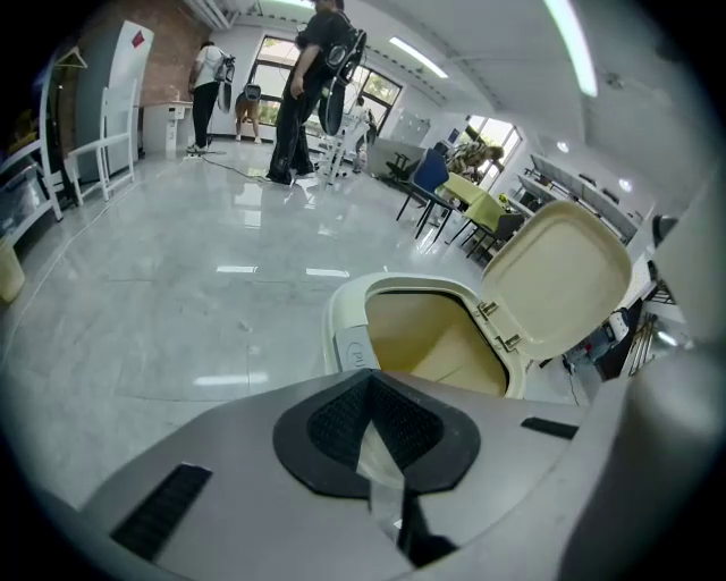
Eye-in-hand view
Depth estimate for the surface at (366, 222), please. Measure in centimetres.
141 centimetres
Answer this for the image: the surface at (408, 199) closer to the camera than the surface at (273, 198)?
No
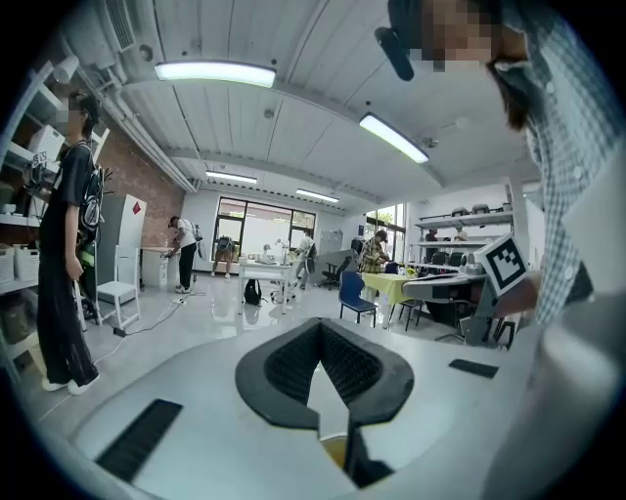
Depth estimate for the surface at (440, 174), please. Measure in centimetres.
226 centimetres
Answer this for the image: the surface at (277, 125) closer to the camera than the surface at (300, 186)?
Yes
